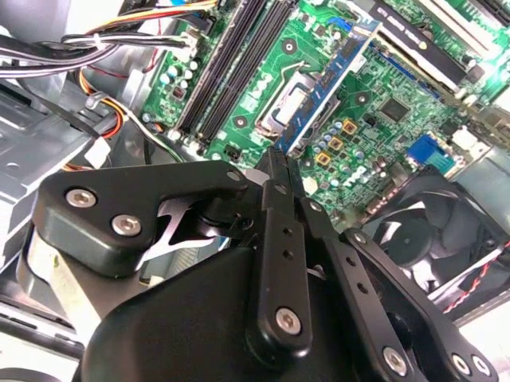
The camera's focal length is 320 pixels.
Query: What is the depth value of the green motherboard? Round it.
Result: 27 centimetres.
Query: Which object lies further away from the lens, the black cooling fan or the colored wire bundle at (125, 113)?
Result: The colored wire bundle, by depth.
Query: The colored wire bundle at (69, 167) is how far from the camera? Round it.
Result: Roughly 24 centimetres from the viewpoint.
